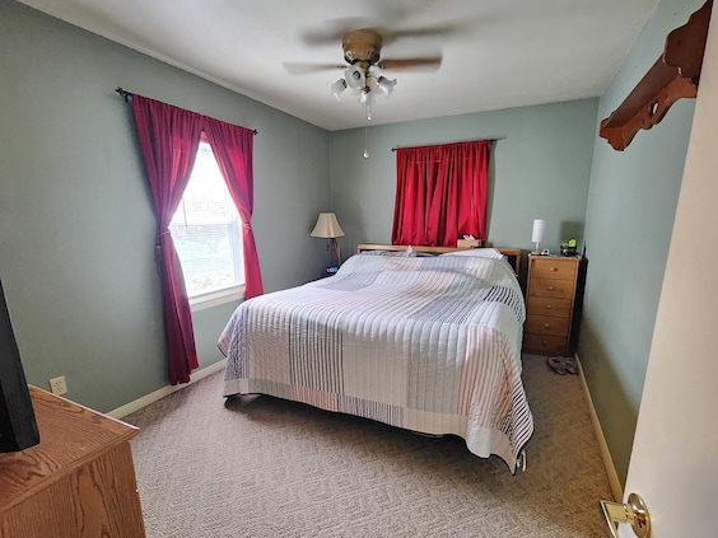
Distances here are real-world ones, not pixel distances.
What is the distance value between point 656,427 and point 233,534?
159 cm

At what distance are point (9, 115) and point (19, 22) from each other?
1.59 feet

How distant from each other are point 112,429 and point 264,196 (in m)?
2.90

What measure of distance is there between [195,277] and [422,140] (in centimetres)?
280

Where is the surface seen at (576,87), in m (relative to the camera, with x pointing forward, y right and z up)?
(2.87, 1.86, 1.55)

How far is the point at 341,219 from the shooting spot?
445 centimetres

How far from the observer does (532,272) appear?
10.2ft

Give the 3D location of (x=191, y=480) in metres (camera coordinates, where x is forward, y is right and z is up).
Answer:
(1.70, -0.85, -1.08)

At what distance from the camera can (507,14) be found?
1.84 m

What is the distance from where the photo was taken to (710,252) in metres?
0.43

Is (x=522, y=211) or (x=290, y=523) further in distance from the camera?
(x=522, y=211)

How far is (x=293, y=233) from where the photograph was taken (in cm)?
386

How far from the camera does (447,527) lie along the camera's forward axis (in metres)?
1.39

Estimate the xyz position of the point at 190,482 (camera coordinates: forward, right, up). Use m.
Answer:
(1.68, -0.85, -1.09)

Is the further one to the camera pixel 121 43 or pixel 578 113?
pixel 578 113

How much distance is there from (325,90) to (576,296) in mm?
2994

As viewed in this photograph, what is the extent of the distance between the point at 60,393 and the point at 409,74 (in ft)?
10.4

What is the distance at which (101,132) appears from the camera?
7.03 feet

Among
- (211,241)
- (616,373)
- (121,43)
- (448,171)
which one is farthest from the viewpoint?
(448,171)

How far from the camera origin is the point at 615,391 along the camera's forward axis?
5.56ft

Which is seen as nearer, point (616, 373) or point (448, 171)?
point (616, 373)

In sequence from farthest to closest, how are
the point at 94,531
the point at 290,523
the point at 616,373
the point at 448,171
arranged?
1. the point at 448,171
2. the point at 616,373
3. the point at 290,523
4. the point at 94,531

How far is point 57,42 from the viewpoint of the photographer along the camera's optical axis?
1950mm
